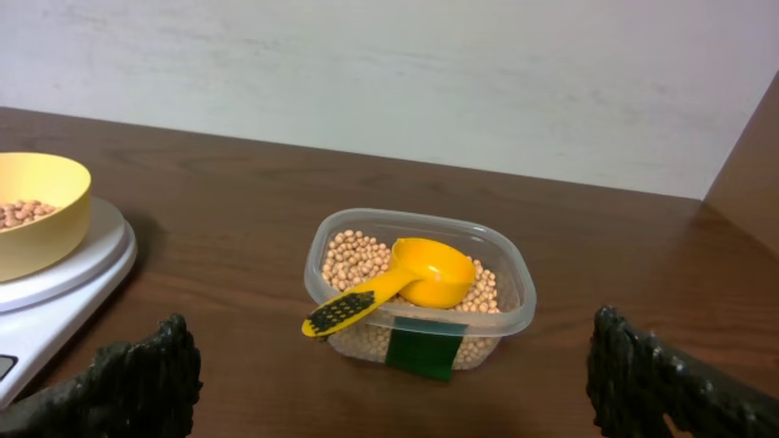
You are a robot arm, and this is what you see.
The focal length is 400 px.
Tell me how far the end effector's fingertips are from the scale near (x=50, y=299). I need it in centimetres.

29.0

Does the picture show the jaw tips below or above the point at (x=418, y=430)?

Above.

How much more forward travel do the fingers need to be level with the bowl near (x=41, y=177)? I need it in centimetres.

22.1

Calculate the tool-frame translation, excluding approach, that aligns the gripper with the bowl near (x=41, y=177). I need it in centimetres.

27.3 left and 2.8 down

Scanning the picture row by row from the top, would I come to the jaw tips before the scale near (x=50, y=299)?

Nope.

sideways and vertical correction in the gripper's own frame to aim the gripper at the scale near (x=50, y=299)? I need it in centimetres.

23.2 left and 9.3 down

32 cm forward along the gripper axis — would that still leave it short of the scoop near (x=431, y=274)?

Nope.

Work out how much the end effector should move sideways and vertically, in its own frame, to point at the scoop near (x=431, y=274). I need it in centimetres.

3.1 right and 8.3 down

